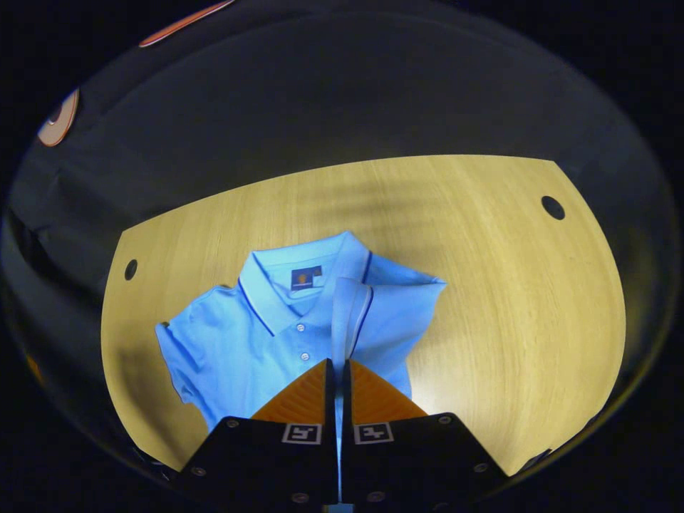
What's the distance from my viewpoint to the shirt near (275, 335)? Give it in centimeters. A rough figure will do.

The depth is 24 cm.

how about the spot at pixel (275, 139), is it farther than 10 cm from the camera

yes

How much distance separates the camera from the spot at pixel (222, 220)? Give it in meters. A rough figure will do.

About 0.35 m.

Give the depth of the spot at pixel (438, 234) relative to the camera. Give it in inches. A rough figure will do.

Somewhere near 11 in.

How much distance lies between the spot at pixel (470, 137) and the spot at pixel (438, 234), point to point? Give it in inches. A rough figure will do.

It's about 8 in.

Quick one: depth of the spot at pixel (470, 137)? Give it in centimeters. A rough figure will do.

29 cm, roughly.

